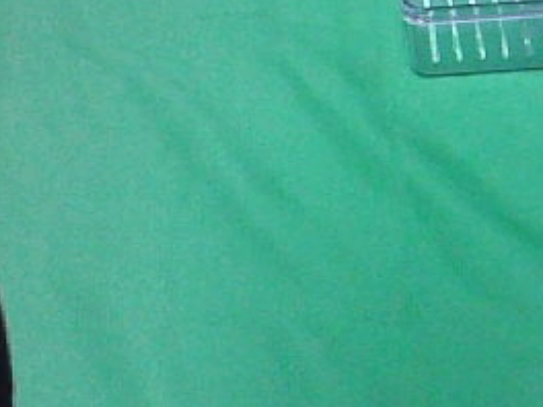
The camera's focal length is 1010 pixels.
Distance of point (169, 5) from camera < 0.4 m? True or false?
false
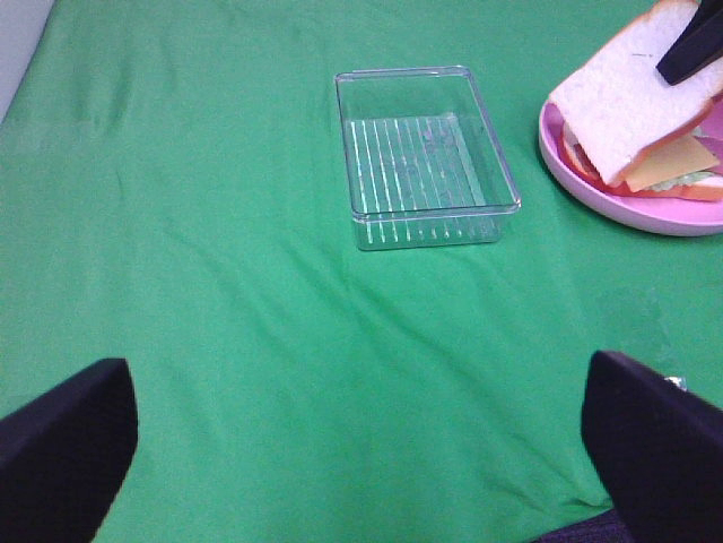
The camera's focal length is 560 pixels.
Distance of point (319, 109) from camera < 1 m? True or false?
true
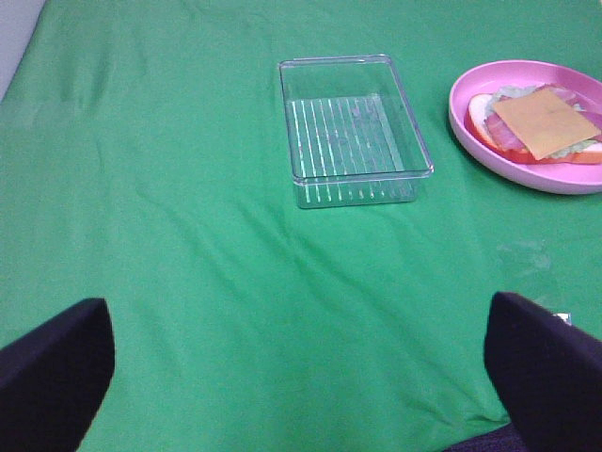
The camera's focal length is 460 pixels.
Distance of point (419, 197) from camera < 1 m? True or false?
true
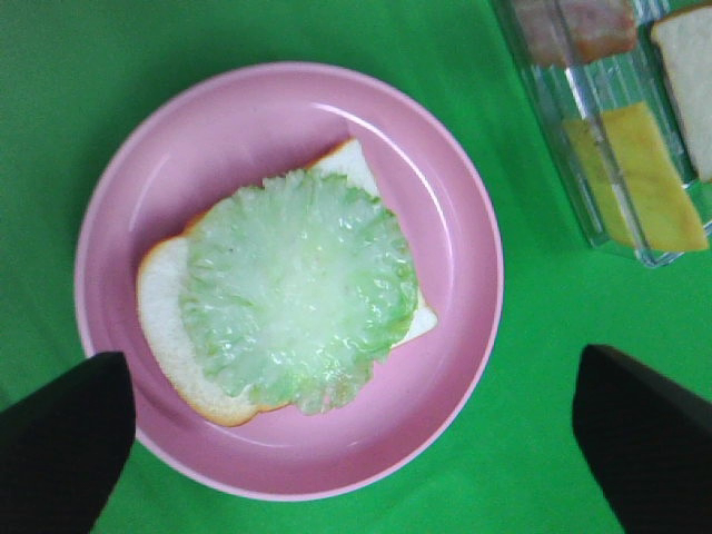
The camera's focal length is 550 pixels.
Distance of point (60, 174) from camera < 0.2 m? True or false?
false
